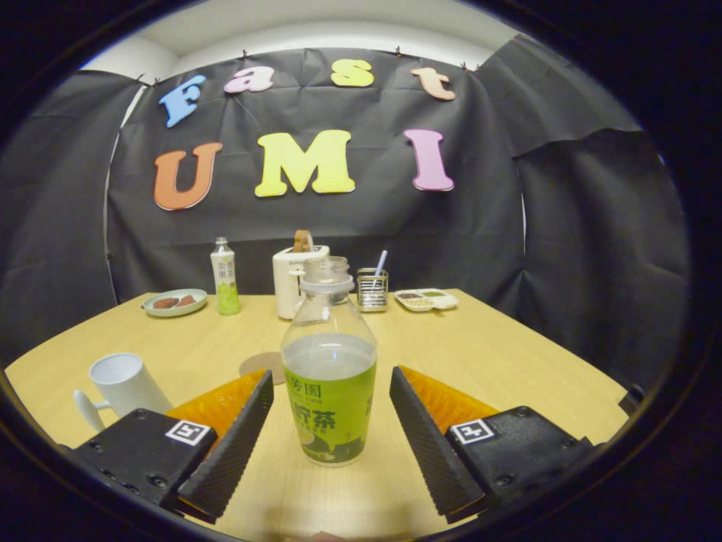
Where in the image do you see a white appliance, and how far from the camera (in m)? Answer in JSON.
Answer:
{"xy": [292, 281], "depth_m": 0.486}

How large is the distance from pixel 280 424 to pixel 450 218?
2.783ft

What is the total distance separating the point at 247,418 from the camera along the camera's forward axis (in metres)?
0.083

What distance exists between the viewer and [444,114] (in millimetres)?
770

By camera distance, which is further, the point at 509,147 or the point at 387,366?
the point at 509,147

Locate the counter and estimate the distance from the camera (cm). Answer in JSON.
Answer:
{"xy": [493, 354], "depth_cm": 32.7}

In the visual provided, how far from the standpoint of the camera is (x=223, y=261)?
1.641 ft

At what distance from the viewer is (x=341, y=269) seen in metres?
0.151

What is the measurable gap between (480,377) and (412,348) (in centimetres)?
13.7

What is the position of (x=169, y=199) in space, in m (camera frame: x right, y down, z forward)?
(-0.709, -0.322, 0.660)

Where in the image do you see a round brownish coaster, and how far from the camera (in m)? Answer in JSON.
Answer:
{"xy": [263, 362], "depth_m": 0.324}

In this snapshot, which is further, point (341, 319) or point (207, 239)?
point (207, 239)

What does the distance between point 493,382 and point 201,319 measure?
595mm

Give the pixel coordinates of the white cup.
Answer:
(124,385)

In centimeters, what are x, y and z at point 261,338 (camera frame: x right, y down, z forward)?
(-18.5, 14.6, 41.2)

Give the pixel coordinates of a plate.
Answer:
(174, 302)

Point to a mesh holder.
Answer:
(372,289)

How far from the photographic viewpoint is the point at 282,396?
24.8 cm

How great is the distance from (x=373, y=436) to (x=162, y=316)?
1.888ft

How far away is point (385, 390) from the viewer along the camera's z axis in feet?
0.873

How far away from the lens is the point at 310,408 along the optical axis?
128 millimetres

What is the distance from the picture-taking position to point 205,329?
0.420 metres

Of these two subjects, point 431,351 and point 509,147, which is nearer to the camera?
point 431,351
